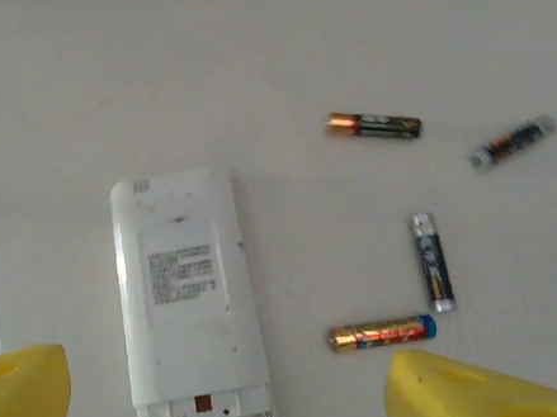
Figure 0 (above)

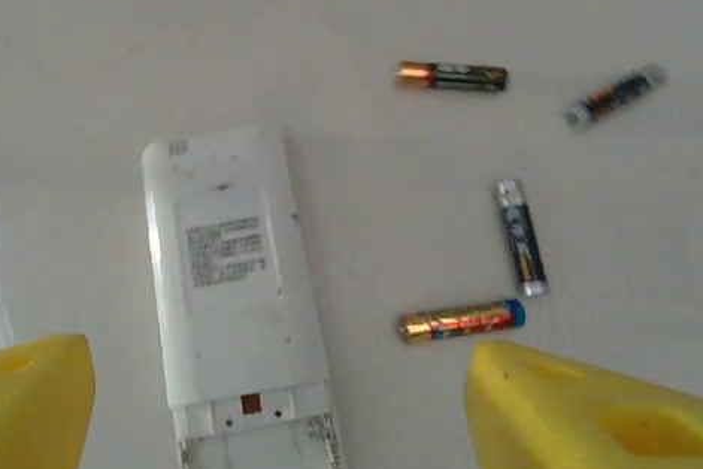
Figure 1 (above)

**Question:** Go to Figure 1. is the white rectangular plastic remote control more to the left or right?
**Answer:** Left

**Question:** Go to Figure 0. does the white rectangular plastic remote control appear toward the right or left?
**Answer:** Left

